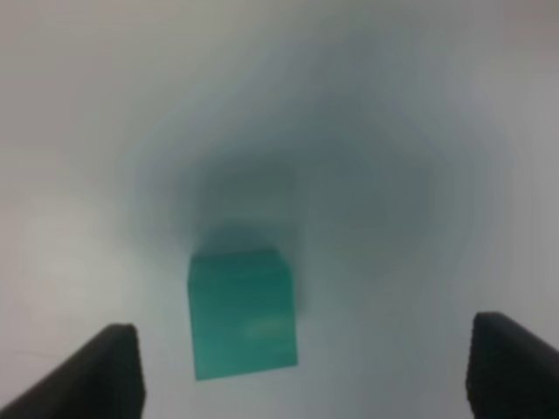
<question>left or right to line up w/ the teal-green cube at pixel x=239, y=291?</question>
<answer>Left.</answer>
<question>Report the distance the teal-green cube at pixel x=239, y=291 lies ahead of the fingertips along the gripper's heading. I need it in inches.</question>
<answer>About 2.9 in.</answer>
